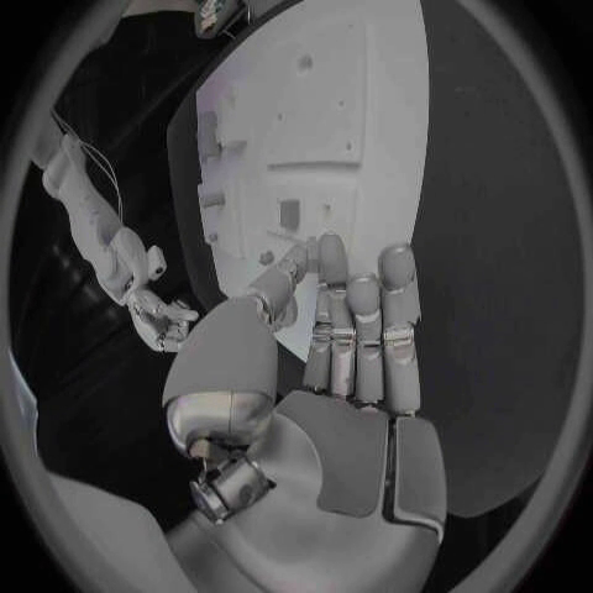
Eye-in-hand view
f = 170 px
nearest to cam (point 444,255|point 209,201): point 444,255
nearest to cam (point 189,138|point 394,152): point 394,152
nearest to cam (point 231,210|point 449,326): point 449,326
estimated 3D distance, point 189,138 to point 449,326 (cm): 53.8
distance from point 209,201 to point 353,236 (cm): 20.6
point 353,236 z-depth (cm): 14.7
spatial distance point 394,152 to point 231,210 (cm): 22.2
